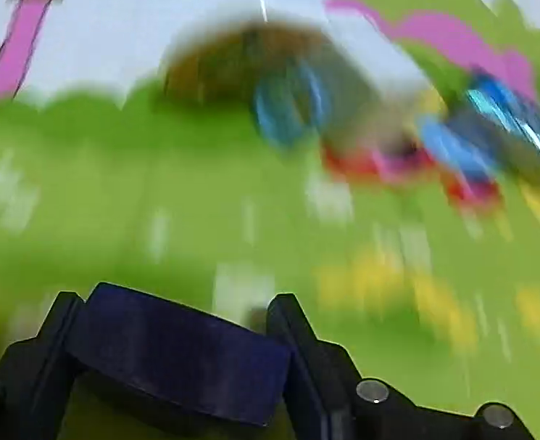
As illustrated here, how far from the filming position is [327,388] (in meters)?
0.09

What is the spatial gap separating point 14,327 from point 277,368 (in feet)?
0.25

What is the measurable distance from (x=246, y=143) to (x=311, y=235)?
0.150ft

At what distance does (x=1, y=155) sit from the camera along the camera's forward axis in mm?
142

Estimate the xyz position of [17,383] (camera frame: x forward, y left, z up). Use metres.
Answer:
(0.073, 0.047, -0.033)

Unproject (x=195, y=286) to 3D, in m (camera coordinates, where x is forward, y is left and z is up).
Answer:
(0.135, 0.023, -0.021)

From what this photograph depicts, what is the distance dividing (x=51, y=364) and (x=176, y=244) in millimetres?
66

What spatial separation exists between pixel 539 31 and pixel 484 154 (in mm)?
146

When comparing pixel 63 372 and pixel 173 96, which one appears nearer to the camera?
pixel 63 372

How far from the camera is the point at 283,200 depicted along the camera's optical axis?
16.3 cm

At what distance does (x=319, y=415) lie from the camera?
0.265 feet

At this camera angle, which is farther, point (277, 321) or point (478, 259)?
point (478, 259)

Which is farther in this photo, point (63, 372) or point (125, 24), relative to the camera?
point (125, 24)

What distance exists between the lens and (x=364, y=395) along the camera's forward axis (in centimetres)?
8.3

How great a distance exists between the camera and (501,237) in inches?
7.11

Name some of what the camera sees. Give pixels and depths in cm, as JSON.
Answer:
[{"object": "dark blue round disc", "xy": [182, 362], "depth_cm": 9.1}]

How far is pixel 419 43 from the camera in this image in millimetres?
232

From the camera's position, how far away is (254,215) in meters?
0.16
